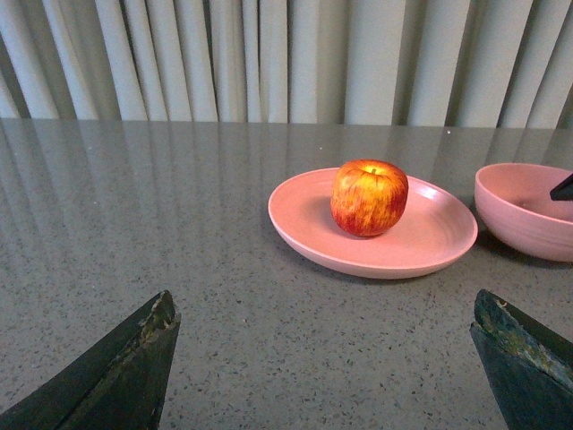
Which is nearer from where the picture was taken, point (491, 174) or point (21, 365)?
point (21, 365)

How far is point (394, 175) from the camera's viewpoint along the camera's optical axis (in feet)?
1.03

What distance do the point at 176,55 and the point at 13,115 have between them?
37.2 centimetres

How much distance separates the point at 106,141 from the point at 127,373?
62.0cm

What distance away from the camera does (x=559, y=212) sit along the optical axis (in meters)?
0.37

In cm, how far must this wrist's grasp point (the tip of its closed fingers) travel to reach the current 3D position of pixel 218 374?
14.1

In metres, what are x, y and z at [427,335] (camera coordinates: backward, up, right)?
(-0.242, -0.078, 0.096)

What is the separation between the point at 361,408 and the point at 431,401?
0.04m

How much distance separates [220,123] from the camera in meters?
0.72

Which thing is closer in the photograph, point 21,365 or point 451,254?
point 21,365

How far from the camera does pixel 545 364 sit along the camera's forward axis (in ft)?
0.24

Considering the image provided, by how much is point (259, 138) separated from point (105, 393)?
1.944ft

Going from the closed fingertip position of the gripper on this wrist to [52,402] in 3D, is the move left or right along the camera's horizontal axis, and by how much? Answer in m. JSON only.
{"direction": "left", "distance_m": 0.049}

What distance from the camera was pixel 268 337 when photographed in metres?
0.24

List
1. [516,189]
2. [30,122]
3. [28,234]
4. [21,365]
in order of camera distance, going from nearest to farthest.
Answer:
[21,365], [28,234], [516,189], [30,122]

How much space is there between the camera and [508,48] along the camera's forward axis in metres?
0.64

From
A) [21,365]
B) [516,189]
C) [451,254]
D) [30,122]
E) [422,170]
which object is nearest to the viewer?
[21,365]

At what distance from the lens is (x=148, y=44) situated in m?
0.64

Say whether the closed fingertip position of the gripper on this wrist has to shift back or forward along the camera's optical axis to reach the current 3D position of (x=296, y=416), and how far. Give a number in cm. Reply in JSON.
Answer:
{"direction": "forward", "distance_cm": 8.9}

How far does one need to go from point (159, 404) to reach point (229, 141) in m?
0.56

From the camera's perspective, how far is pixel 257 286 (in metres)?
0.28

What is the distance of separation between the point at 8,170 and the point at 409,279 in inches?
21.23

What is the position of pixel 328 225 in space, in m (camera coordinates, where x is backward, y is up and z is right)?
(-0.358, -0.005, 0.042)

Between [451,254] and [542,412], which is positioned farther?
[451,254]

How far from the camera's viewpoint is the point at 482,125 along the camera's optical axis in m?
0.72

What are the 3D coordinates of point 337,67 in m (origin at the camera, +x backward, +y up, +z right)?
(-0.703, 0.301, 0.100)

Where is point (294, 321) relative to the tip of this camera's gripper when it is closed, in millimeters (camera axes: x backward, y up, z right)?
(-150, -50, -3)
